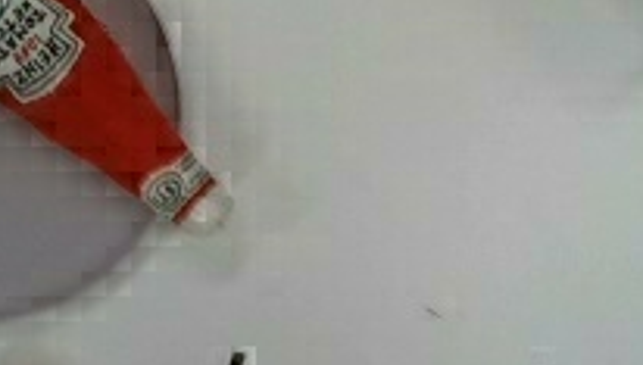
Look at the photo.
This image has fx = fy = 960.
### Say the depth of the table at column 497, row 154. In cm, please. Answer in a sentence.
The distance from the camera to the table at column 497, row 154 is 58.3 cm.

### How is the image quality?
It's blurry and low-resolution, with visible blocky compression artifacts.

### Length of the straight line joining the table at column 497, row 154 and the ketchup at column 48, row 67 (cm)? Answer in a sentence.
The distance of the table at column 497, row 154 from the ketchup at column 48, row 67 is about 26.4 cm.

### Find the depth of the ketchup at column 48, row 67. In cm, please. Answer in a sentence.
From the viewpoint of this photo, the ketchup at column 48, row 67 is 49.5 cm away.

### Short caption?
Ketchup bottle on a pale surface

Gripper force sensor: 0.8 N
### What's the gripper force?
0.8 N

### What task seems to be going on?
It's unclear, but the robot may be about to pick up or have just put down the ketchup bottle.

